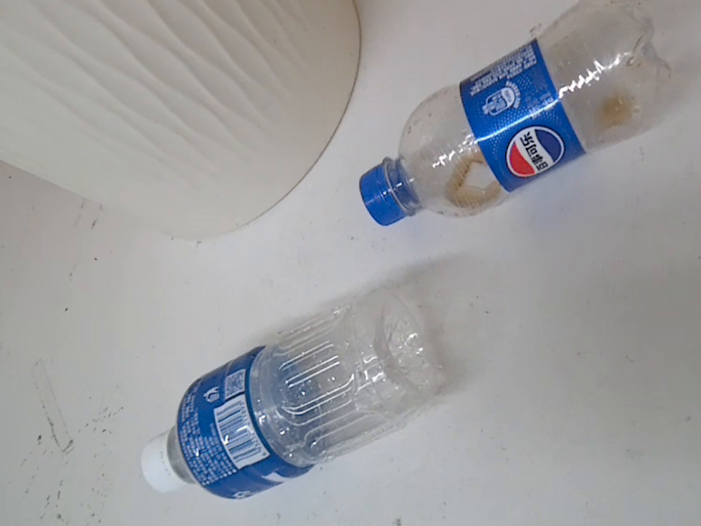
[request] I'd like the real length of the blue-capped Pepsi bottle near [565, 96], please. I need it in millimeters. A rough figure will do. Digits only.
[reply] 152
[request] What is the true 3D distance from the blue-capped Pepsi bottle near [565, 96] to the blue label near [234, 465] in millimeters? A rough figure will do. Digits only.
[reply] 218
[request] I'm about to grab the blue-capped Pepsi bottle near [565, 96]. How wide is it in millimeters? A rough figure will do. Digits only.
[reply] 54
